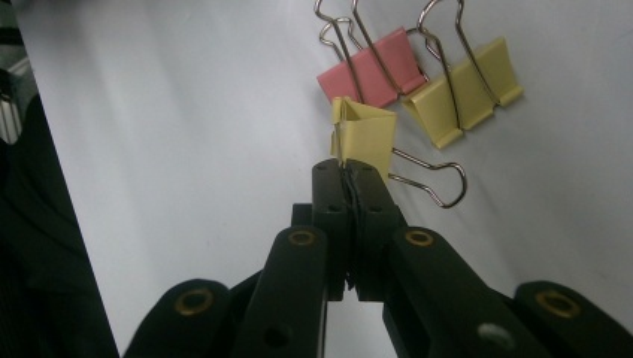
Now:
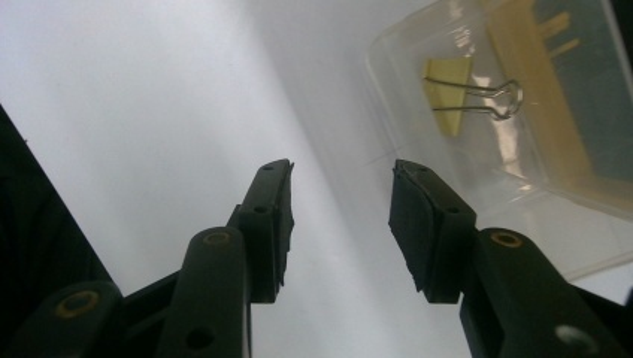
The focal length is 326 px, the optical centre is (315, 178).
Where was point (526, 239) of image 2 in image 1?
on the gripper
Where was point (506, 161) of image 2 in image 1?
out of view
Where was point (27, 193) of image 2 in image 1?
out of view
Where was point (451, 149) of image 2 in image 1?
out of view
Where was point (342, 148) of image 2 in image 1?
out of view
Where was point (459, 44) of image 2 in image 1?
out of view
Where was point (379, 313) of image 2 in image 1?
out of view
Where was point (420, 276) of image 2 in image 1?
on the gripper
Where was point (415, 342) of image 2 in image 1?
out of view
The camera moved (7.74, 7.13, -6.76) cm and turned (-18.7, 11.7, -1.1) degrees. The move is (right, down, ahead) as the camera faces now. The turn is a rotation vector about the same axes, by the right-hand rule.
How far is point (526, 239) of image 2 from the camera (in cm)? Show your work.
Match in image 1: it moves with the camera, so can't triangulate
Estimated depth ≈ 7.1 cm
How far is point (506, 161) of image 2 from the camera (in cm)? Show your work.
Match in image 1: out of view, so can't triangulate
Estimated depth ≈ 22.1 cm
